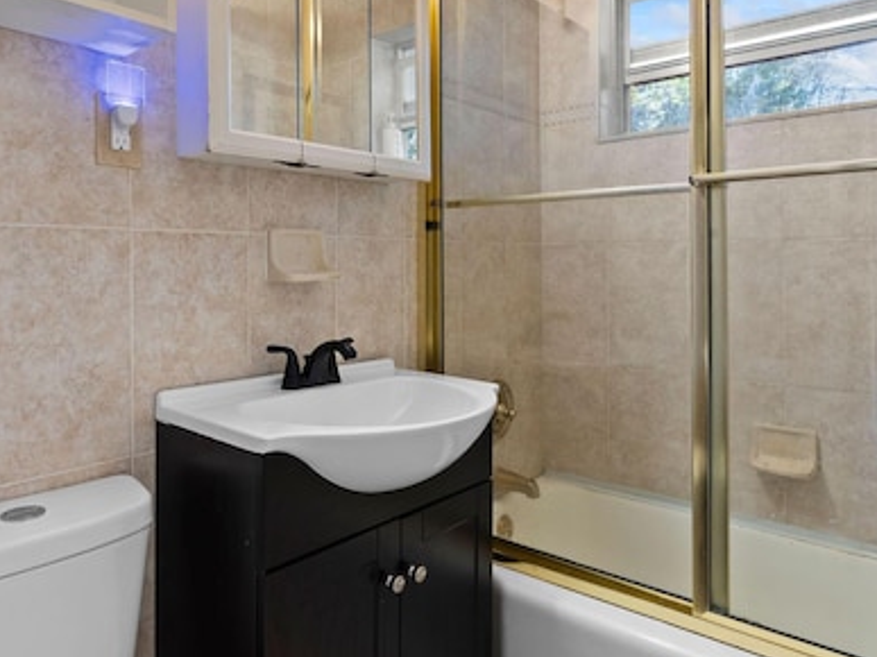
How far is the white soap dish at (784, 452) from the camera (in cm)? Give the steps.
Edges: (750, 452), (819, 452)
Real size ≈ 16.5 cm
Size in the image = 819 - 750 = 69 px
Focal length ≈ 650 px
Depth = focal length × real size / size in the image = 650 × 16.5 / 69 = 155.4 cm
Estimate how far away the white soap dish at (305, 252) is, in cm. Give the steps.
Edges: (267, 255), (330, 256)
Real size ≈ 14.0 cm
Size in the image = √((330 - 267)² + (256 - 255)²) = 63 px
Depth = focal length × real size / size in the image = 650 × 14.0 / 63 = 144.4 cm
